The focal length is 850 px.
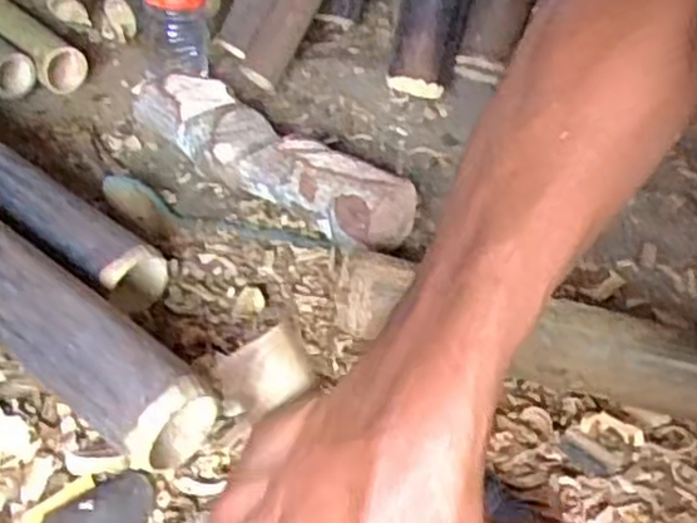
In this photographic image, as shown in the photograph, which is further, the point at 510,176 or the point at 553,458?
the point at 553,458

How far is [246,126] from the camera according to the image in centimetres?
79.1

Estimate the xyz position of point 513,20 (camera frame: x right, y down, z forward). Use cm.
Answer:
(18.1, -26.5, 92.9)

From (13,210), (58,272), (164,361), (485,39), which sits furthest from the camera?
(485,39)

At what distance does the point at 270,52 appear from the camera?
0.937 meters

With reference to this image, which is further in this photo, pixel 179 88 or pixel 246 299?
pixel 179 88

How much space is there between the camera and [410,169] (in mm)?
835

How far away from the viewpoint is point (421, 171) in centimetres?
83.4

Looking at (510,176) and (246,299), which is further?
(246,299)

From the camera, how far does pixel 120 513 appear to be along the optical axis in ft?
1.704

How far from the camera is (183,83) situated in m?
0.833

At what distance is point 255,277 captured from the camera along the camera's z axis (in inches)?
27.61

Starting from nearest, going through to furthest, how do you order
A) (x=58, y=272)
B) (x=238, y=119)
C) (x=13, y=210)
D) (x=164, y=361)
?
(x=164, y=361)
(x=58, y=272)
(x=13, y=210)
(x=238, y=119)

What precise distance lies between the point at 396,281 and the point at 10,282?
0.879 ft

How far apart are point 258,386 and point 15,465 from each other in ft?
0.955

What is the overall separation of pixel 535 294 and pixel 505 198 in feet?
0.120

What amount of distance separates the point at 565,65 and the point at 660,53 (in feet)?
0.116

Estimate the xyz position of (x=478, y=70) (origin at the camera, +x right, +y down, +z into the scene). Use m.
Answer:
(0.145, -0.212, 0.942)

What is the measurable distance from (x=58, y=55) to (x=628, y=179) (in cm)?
76.2

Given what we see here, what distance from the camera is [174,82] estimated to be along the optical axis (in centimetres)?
83.7

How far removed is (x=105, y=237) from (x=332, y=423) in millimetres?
393

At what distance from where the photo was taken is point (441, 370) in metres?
0.273

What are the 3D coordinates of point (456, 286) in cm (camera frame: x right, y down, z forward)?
(3.7, 0.9, 29.0)
